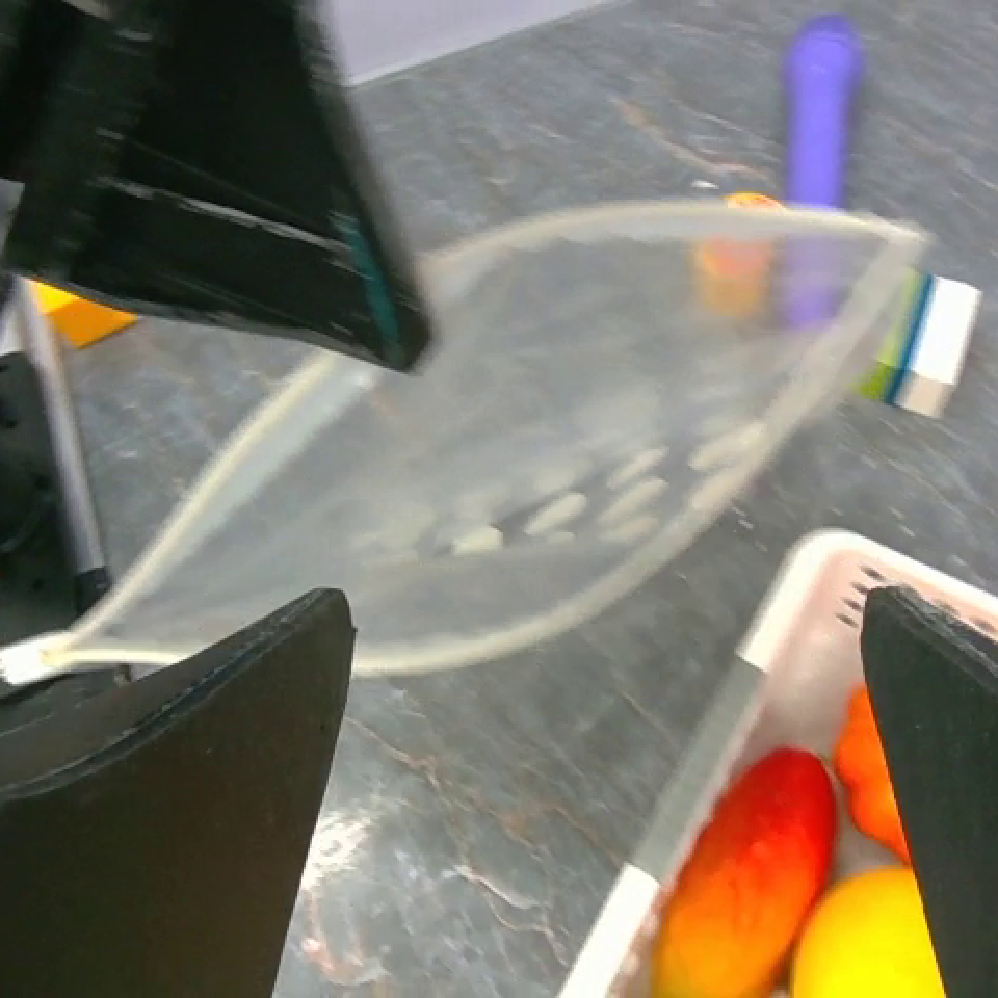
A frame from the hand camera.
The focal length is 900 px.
What lateral offset do the fingertips have to make up to be aligned with the food located at (751,876), in mm? Reply in plain English.
Estimate: 49mm to the right.
